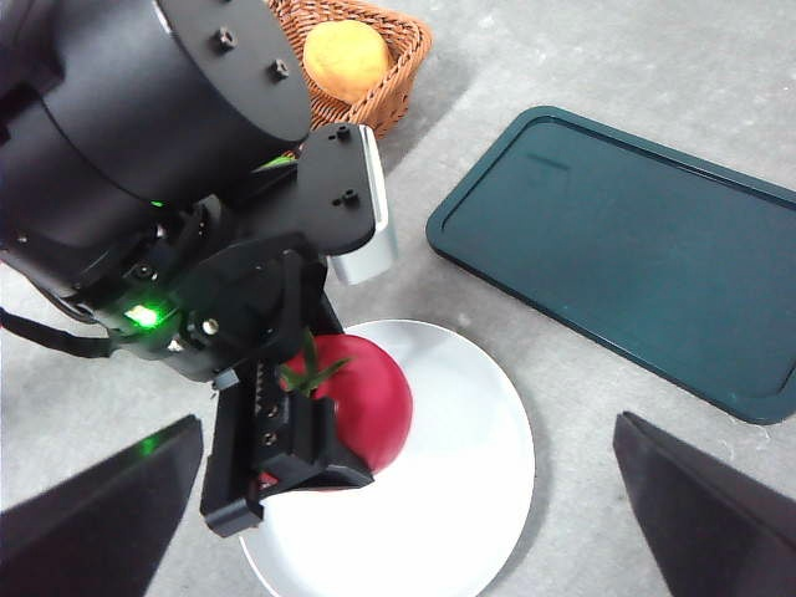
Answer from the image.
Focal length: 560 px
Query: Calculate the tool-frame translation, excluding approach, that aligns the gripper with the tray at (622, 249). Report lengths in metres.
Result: The in-plane displacement from the gripper axis to the tray at (622, 249) amounts to 0.148 metres to the right and 0.038 metres down.
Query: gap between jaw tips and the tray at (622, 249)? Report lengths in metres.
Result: 0.310 metres from the fingertips.
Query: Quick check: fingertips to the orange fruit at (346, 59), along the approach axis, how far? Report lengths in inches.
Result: Something like 15.6 inches.
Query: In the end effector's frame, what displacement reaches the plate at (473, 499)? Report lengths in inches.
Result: The hand-frame displacement from the fingertips to the plate at (473, 499) is 1.5 inches to the right, 6.1 inches down and 6.2 inches forward.
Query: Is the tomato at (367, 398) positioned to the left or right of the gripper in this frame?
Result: Left.
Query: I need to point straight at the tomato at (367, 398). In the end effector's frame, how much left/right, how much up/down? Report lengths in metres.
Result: The alignment correction needed for the tomato at (367, 398) in the end effector's frame is 0.018 metres to the left and 0.052 metres down.
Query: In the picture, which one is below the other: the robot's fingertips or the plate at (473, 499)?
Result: In the picture, the plate at (473, 499) is below the robot's fingertips.
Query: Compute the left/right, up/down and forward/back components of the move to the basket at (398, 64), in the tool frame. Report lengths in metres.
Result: Measured from the fingertips in the gripper frame, the basket at (398, 64) lies 0.007 metres to the left, 0.083 metres up and 0.381 metres forward.
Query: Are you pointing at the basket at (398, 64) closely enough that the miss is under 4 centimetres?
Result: no
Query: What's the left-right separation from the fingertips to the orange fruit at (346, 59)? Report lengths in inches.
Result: For the orange fruit at (346, 59): 2.0 inches to the left.
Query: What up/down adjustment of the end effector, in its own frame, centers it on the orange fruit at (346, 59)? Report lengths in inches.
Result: The up/down offset of the orange fruit at (346, 59) from the tool axis, in the gripper frame, is 3.4 inches up.
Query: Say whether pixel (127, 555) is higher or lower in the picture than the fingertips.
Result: Pixel (127, 555) is lower in the picture.
